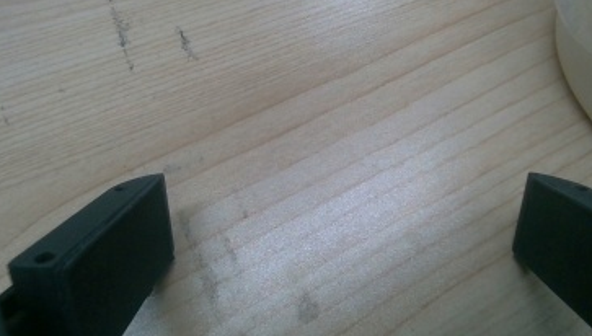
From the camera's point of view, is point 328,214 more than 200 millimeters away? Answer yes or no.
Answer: no
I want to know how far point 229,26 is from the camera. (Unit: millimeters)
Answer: 135 millimeters
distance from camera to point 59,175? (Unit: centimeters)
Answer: 11 centimeters
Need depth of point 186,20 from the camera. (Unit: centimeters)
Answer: 14 centimeters
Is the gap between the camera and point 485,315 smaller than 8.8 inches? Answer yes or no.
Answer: yes
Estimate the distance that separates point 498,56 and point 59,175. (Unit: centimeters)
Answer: 16 centimeters
